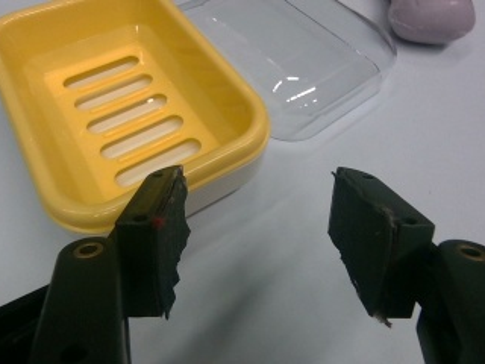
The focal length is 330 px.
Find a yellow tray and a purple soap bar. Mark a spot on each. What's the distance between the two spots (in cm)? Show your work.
Yellow tray: pixel (129, 102), depth ≈ 17.2 cm
Purple soap bar: pixel (432, 21), depth ≈ 19.8 cm
Offset in the image plane ≈ 18.4 cm
Depth offset = 19.8 - 17.2 = 2.6 cm
Total distance = sqrt(offset in the image plane^2 + depth offset^2) = sqrt(18.4^2 + 2.6^2) = 18.6 cm
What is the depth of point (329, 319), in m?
0.13
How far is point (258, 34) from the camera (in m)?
0.22
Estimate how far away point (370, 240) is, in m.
0.08
